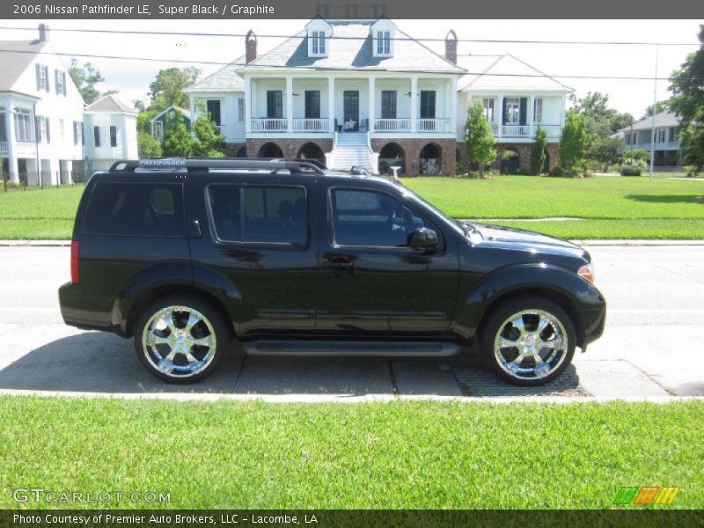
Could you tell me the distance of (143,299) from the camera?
614 cm

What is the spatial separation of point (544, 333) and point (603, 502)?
2.52 meters

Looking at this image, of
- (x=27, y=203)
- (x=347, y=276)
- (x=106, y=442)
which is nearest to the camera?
(x=106, y=442)

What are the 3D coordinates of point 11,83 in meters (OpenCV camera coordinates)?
(-21.11, -11.22, 42.75)

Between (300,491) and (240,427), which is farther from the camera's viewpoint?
(240,427)

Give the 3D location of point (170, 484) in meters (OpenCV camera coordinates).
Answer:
(-1.00, 1.22, 3.80)

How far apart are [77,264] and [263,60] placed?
38.0 m

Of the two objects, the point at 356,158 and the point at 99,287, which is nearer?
the point at 99,287

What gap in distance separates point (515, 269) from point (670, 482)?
2443mm

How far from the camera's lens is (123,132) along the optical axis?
59031 millimetres

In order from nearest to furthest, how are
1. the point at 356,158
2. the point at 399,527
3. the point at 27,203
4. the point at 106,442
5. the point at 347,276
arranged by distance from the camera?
1. the point at 399,527
2. the point at 106,442
3. the point at 347,276
4. the point at 27,203
5. the point at 356,158

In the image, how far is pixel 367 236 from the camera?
611cm

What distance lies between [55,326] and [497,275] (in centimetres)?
540

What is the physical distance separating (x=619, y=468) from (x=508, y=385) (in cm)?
204

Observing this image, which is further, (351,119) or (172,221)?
(351,119)

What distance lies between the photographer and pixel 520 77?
46781 millimetres

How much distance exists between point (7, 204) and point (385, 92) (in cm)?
2401

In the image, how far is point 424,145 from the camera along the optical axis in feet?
143

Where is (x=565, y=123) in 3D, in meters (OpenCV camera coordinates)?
(14.67, -9.65, 47.34)

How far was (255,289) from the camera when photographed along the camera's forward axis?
604cm

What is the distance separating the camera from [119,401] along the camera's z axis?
5.21 meters

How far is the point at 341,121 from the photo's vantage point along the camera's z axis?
4344 centimetres

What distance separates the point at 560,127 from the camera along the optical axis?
47531 mm
